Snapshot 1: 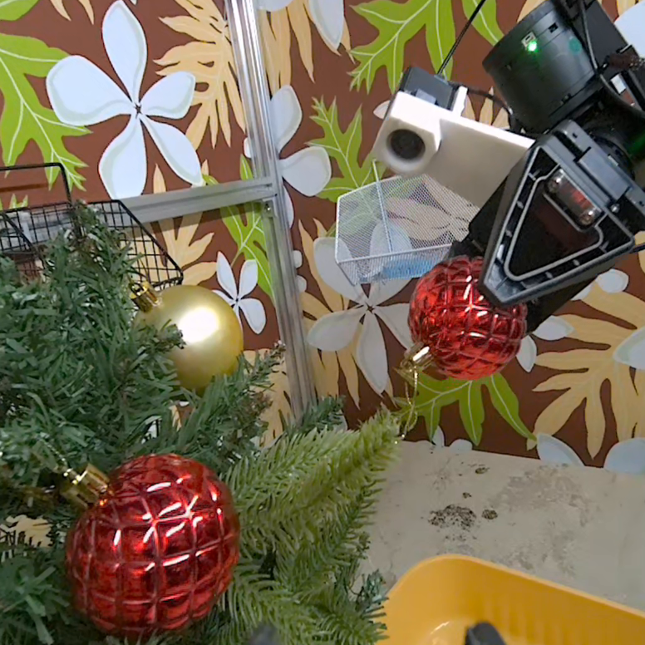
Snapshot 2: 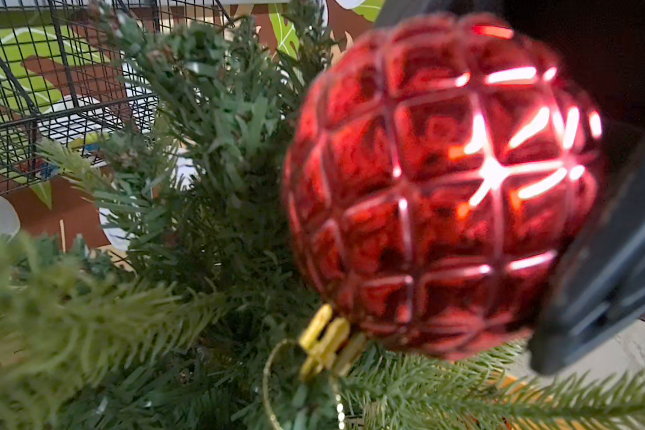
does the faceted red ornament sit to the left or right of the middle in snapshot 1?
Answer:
left
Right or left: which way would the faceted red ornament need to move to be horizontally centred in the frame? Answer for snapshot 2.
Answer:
left
